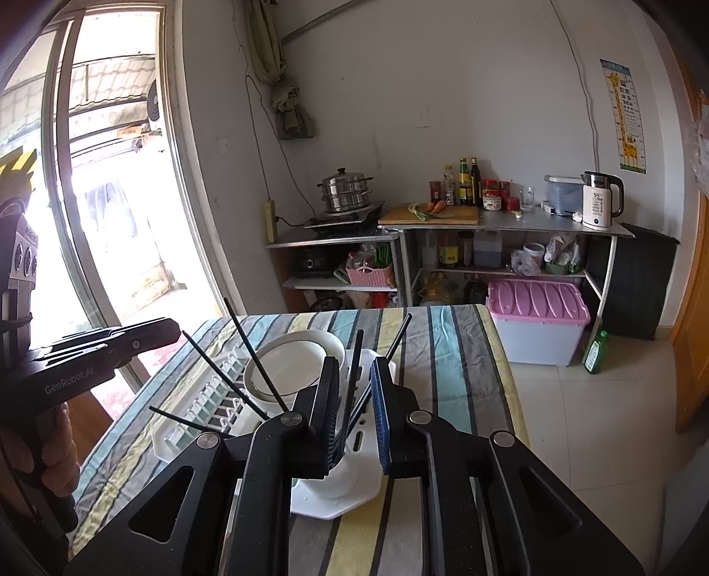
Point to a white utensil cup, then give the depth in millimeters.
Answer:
[339,481], 237 millimeters

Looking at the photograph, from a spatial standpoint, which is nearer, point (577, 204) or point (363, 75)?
point (577, 204)

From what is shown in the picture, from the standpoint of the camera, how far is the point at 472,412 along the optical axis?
1.077ft

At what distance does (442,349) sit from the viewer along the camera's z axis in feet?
1.492

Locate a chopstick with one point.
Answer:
[355, 368]

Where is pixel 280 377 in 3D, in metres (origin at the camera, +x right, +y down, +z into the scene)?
(-0.110, 0.122, 0.394)

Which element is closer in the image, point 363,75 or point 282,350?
point 282,350

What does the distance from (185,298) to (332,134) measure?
2.545m

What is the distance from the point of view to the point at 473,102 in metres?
1.068

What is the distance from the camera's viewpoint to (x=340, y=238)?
4.053 feet

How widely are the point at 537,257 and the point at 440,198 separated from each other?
626 millimetres

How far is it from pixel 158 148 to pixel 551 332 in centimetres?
355.8

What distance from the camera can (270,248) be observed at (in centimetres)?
146.5

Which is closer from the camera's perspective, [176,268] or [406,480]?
[406,480]

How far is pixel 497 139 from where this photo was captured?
111.7 centimetres

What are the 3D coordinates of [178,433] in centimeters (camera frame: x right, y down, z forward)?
(-27.9, 21.7, 33.1)

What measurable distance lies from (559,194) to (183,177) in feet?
5.851

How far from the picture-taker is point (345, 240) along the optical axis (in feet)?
4.016

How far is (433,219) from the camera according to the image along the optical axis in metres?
1.086
